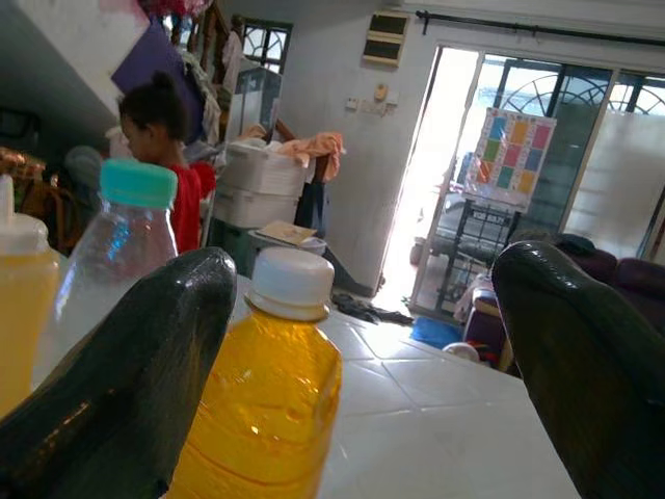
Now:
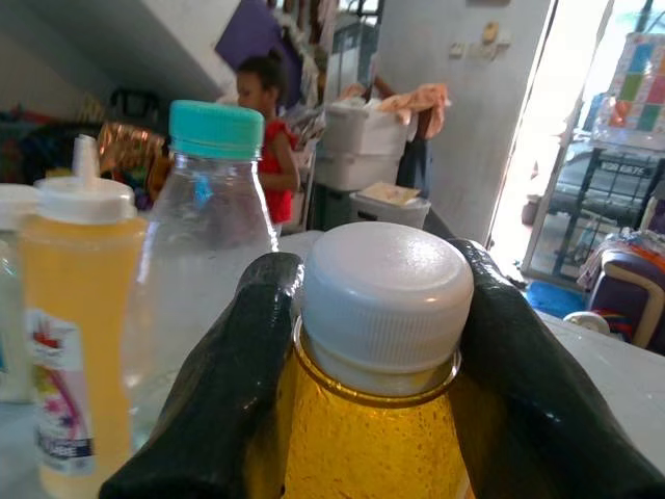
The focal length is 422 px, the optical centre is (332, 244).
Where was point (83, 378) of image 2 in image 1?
out of view
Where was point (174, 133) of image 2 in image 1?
[101, 184]
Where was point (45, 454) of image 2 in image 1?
out of view
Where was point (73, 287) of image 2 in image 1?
out of view
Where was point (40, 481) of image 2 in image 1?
out of view
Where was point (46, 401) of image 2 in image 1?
out of view
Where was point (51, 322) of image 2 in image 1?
out of view
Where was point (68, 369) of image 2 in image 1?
out of view
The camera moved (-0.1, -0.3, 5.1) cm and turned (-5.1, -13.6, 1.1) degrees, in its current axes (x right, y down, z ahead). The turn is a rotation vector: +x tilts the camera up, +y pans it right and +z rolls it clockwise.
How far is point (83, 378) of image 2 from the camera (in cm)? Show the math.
In image 1: out of view, so can't triangulate
Depth ≈ 18.6 cm
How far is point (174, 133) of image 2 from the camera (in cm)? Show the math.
In image 1: (101, 184)
Lens distortion: small
Corrected for the turn = (101, 184) rotated by (5.1, 13.6, -1.1) degrees = (214, 156)
Disparity in x = 214 - 174 = 40 px
Pixels from centre = 214 - 332 = -118 px
Depth = (focal length * move right - pixels from centre * move ahead) / disparity = (422 * (-0.1) - (-118) * 5.1) / 40 = (-42.2 - (-601.8)) / 40 = 559.6 / 40 = 14.0 cm
